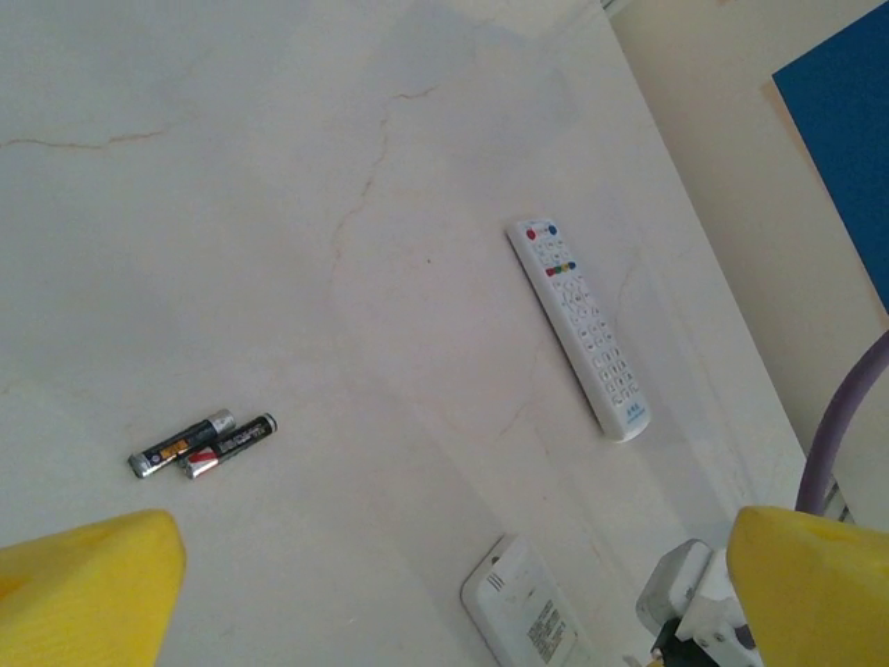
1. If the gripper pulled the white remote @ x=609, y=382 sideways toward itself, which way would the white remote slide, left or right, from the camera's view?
Left
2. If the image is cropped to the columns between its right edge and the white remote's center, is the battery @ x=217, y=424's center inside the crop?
No
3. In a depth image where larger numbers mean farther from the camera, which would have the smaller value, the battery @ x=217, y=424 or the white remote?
The battery
